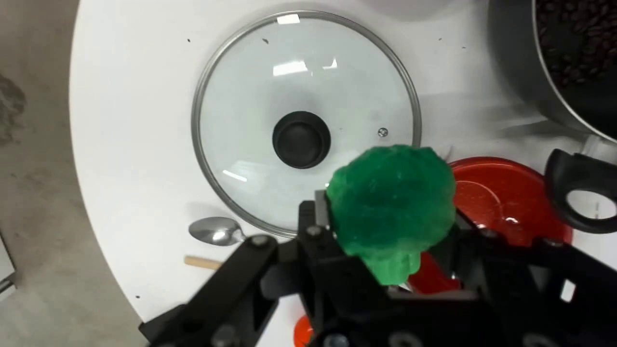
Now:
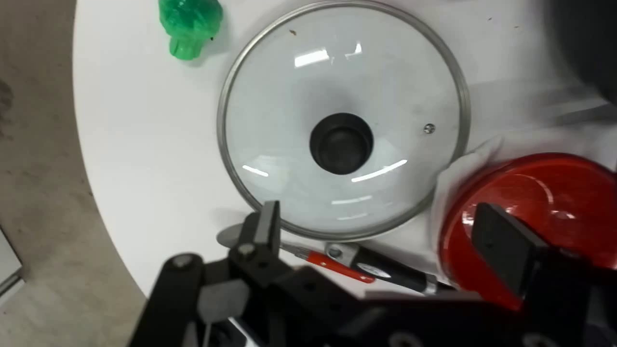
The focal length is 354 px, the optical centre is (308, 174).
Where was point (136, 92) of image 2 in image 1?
[125, 90]
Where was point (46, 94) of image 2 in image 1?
[57, 104]
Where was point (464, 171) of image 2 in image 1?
hidden
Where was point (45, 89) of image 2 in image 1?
[57, 100]
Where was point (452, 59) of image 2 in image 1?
[405, 72]
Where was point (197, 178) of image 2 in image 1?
[175, 171]
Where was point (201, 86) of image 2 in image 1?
[183, 86]
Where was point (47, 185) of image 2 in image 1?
[49, 191]
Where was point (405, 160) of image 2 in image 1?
hidden
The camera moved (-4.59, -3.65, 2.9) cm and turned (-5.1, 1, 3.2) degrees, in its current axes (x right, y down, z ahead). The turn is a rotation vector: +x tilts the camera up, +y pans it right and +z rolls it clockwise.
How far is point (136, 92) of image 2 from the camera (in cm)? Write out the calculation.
In image 1: (125, 90)
Lens distortion: small
Without the rotation = (125, 90) rotated by (5.1, -1, -3.2) degrees = (107, 66)
Parallax in x = 107 - 136 = -29 px
Pixels from centre = 107 - 308 = -201 px
Depth = (focal length · move right - pixels from centre · move ahead) / parallax = (354 · (-4.59) - (-201) · 2.9) / (-29) = (-1624.86 - (-582.9)) / (-29) = -1041.96 / (-29) = 35.9 cm
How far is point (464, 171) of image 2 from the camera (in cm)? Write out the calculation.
In image 1: hidden, so can't triangulate
Depth ≈ 34.7 cm
